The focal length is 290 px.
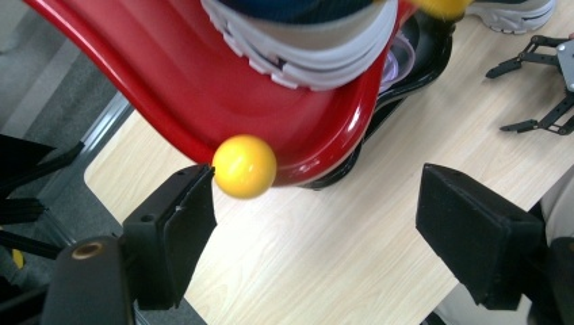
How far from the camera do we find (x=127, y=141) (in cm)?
54.5

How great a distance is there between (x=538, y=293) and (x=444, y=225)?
1.04 inches

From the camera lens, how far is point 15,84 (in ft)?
4.673

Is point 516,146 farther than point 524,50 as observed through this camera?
Yes

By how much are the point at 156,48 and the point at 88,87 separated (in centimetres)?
149.8

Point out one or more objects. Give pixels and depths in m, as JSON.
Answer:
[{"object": "yellow corner ball", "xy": [244, 165], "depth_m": 0.136}]

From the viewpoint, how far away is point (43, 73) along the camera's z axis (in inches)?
55.21

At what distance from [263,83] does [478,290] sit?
0.134 metres

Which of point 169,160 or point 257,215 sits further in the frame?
point 169,160

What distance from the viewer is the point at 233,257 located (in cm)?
49.3

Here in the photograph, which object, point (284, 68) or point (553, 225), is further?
point (553, 225)

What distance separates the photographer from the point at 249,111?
16.7 cm

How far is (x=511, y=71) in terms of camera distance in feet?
1.423

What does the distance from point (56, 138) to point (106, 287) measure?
5.522ft

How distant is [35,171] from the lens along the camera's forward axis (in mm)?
1168

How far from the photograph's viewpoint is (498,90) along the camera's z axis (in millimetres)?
435

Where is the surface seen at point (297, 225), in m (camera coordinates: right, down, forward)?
(0.016, 0.102, 0.477)

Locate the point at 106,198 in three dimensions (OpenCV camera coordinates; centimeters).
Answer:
(-33.8, 6.6, 54.5)
